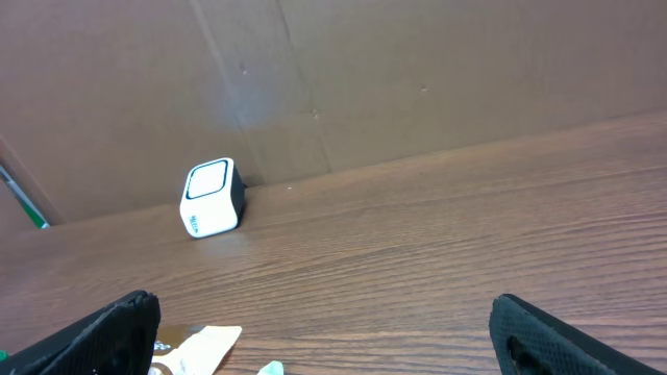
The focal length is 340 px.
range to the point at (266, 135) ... 65.8 cm
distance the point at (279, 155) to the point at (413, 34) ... 32.5 cm
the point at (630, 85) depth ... 50.9 cm
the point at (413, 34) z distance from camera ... 52.8 cm
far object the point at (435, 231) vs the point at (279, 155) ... The point at (279, 155)
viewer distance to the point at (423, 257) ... 37.5 cm
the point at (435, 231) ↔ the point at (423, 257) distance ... 4.9 cm
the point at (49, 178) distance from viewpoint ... 82.6 cm
